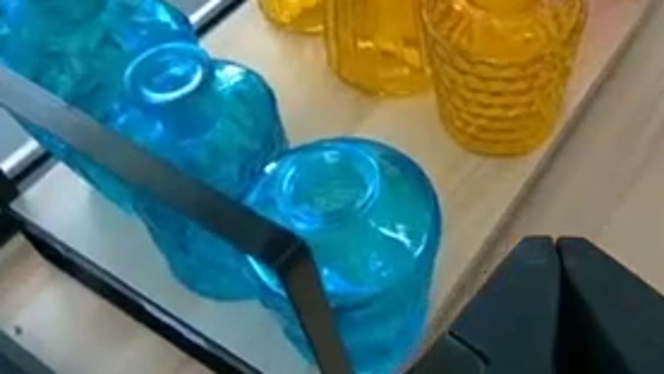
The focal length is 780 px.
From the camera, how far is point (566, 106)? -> Close to 37.9 cm.
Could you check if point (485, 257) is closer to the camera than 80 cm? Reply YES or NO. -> YES.
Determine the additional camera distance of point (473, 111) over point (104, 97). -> 4.6 cm behind.
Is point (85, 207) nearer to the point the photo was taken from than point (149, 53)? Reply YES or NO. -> NO.
